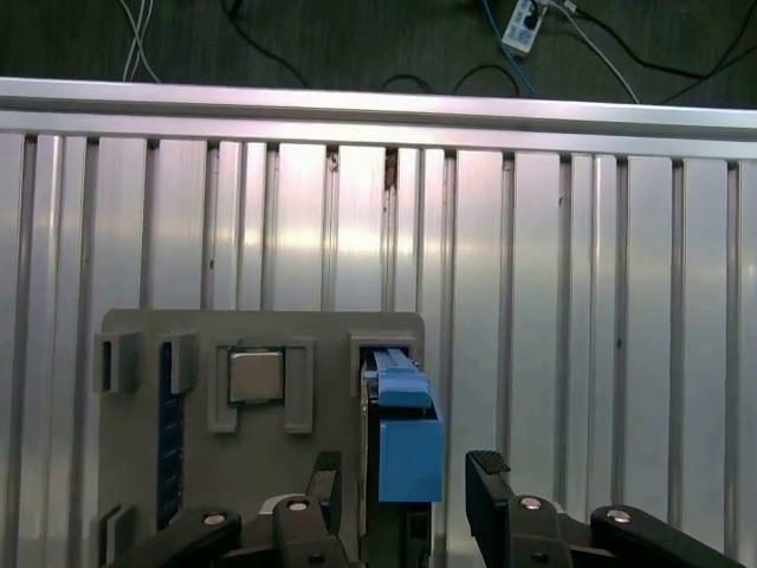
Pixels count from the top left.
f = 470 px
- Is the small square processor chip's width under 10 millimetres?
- No
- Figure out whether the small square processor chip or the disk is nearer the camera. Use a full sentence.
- Comparing the disk with the small square processor chip, the nearer to the camera is the disk.
